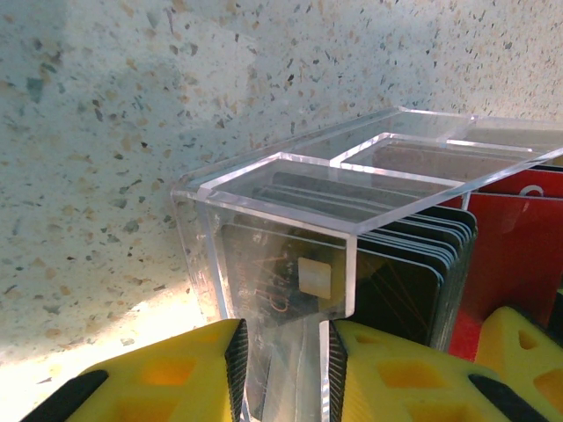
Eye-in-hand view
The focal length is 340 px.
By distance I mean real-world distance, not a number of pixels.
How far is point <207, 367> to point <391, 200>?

Measured point to point, point <207, 367> and point <391, 200> are 5.0 centimeters apart.

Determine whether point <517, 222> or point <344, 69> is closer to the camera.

Looking at point <517, 222> and point <344, 69>, what sits nearer the lens is point <517, 222>.

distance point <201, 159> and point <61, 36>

In the real scene, point <201, 159> and point <61, 36> are separated by 3.9 centimeters, point to point.

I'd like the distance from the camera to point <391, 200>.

Measured from the camera, point <391, 200> is 7.5 centimeters away.

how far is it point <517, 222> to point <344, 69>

Measured point to point, point <517, 222> and point <344, 69> are 6.8 centimeters apart.

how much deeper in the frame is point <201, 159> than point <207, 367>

From the camera, point <201, 159> is more distant than point <207, 367> by 2.7 centimeters.

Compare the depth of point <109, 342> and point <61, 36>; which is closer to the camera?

In this photo, of point <109, 342> and point <61, 36>, the one closer to the camera is point <61, 36>.

